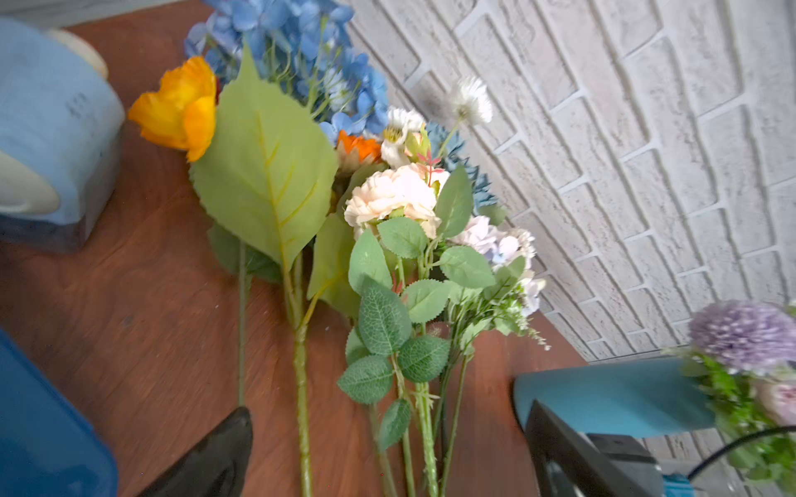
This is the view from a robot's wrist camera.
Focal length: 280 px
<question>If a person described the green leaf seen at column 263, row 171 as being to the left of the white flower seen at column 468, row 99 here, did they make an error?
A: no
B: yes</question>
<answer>A</answer>
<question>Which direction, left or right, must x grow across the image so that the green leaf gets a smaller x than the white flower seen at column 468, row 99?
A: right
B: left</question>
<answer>A</answer>
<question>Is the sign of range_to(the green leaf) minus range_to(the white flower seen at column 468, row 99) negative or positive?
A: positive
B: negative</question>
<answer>B</answer>
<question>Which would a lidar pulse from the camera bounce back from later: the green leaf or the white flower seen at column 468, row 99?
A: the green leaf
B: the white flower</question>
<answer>B</answer>
